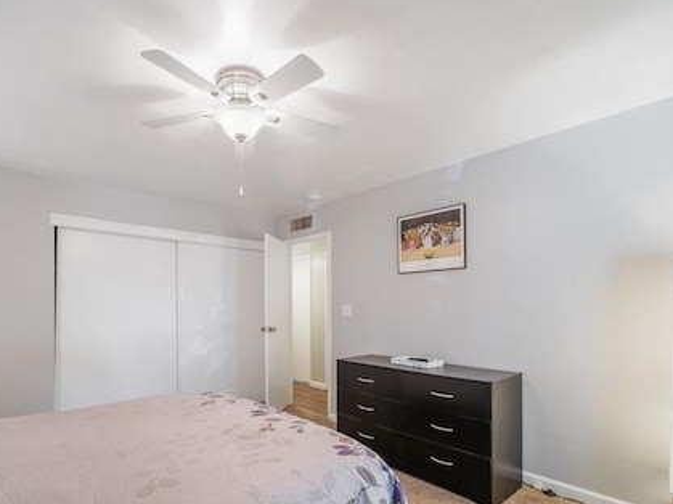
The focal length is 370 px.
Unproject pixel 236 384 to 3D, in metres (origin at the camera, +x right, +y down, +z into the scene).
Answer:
(-1.18, 1.55, 4.13)

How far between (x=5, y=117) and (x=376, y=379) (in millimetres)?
2974

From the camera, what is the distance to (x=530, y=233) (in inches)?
108

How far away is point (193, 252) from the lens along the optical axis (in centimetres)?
393

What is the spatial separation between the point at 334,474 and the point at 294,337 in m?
4.80

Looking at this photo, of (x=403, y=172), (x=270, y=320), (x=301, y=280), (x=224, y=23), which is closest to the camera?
(x=224, y=23)

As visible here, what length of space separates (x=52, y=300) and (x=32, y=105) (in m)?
1.73

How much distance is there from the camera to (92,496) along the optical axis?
96 cm

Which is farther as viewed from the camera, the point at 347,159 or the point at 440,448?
the point at 347,159

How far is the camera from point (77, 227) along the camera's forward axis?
3.14 meters

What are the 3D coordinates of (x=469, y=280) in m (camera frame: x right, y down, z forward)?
(0.99, 0.24, 2.99)

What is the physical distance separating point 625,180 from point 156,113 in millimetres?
2749

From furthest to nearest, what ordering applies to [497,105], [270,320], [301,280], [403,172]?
[301,280], [270,320], [403,172], [497,105]

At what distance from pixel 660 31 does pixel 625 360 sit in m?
1.66

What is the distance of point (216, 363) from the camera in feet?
13.0

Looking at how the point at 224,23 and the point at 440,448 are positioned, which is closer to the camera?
the point at 224,23

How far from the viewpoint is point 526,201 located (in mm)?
2782

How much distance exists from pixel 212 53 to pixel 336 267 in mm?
2588

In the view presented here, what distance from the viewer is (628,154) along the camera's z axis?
242 cm

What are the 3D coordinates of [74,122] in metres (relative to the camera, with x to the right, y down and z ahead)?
(-1.60, -0.78, 2.18)

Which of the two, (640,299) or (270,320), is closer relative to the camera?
(640,299)

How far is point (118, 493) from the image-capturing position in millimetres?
981

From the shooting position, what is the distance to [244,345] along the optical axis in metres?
4.26
